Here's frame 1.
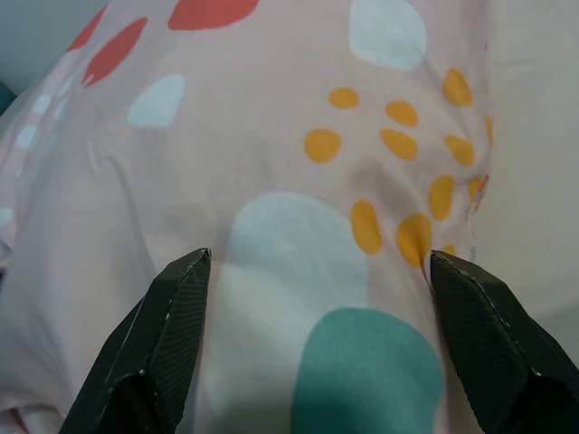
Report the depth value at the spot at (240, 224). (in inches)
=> 4.5 in
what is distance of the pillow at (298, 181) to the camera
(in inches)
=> 4.5 in
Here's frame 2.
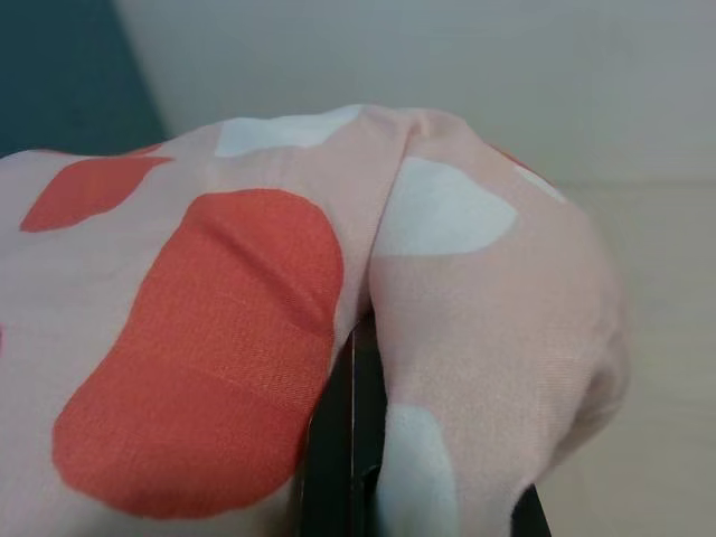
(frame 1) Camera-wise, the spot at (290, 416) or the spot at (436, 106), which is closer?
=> The spot at (290, 416)
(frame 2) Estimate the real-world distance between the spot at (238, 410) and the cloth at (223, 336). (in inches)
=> 0.5 in
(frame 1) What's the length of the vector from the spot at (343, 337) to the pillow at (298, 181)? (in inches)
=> 1.9 in
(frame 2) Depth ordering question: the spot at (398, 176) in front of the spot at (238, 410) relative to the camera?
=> No
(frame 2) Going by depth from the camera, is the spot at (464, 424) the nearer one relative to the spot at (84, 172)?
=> Yes
